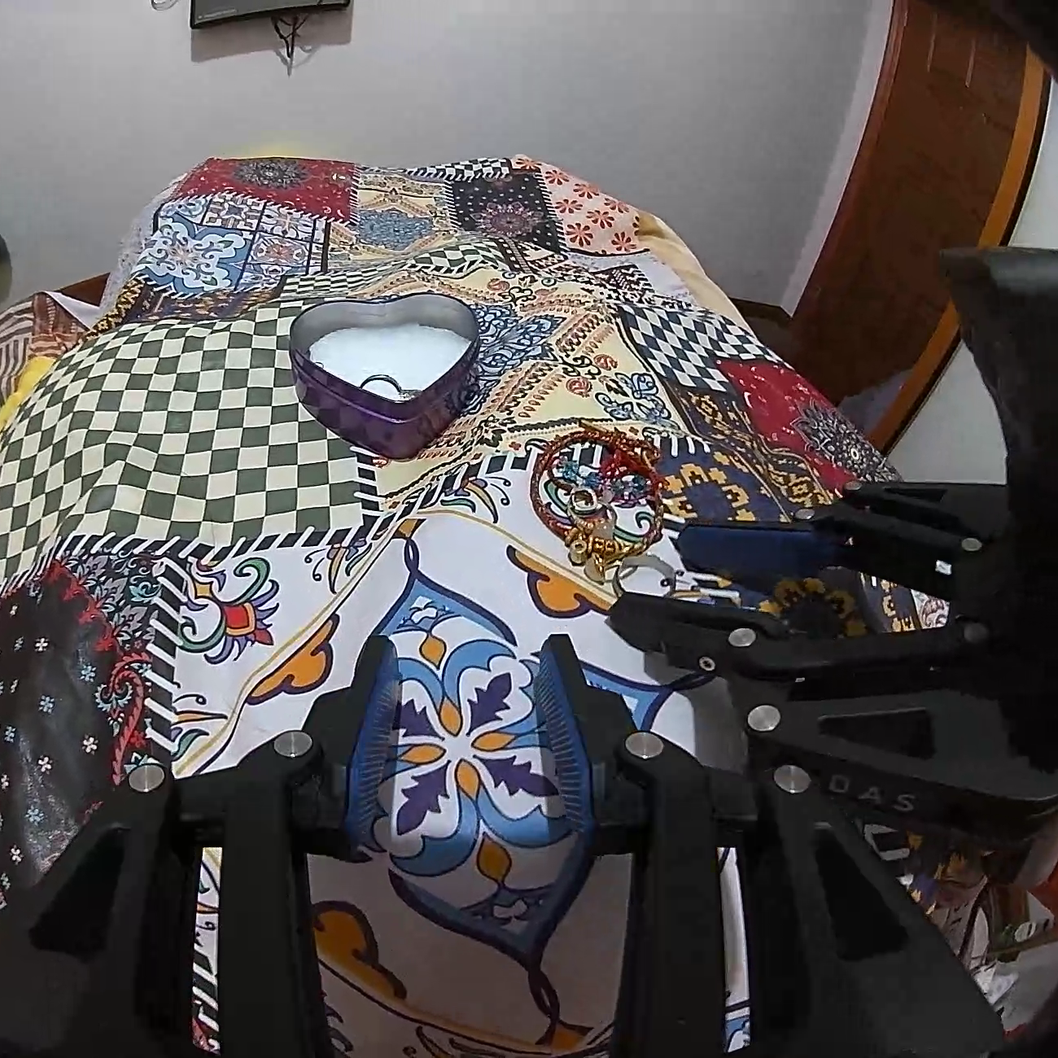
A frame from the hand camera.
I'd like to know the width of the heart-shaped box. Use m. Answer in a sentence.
From the image, the width of the heart-shaped box is estimated at 0.092 m.
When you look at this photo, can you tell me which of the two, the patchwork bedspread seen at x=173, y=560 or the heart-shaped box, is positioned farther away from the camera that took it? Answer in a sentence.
In this photo, of the patchwork bedspread seen at x=173, y=560 and the heart-shaped box, the more distant one is the heart-shaped box.
